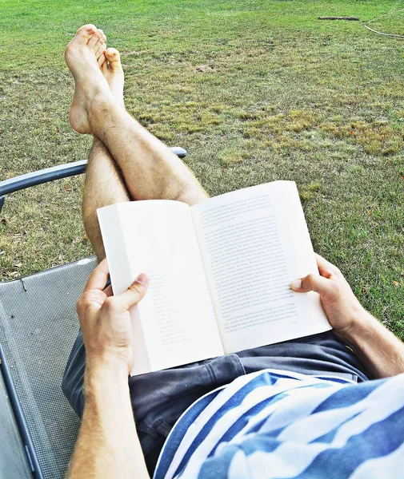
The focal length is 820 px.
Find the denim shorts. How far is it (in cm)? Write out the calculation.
Pixel: (206, 377)
Opposite edges: (72, 405), (353, 353)
Size in pixels = sqrt((353 - 72)^2 + (405 - 353)^2) = 286 px
Real size: about 35.8 cm
Depth = focal length * real size / size in pixels = 820 * 35.8 / 286 = 102.6 cm
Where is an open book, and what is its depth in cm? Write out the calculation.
Pixel: (213, 272)
Opposite edges: (112, 280), (315, 266)
Size in pixels = sqrt((315 - 112)^2 + (280 - 266)^2) = 203 px
Real size: about 26.8 cm
Depth = focal length * real size / size in pixels = 820 * 26.8 / 203 = 108.3 cm
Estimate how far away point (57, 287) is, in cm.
146.5
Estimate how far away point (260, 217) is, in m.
1.11
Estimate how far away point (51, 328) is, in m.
1.37
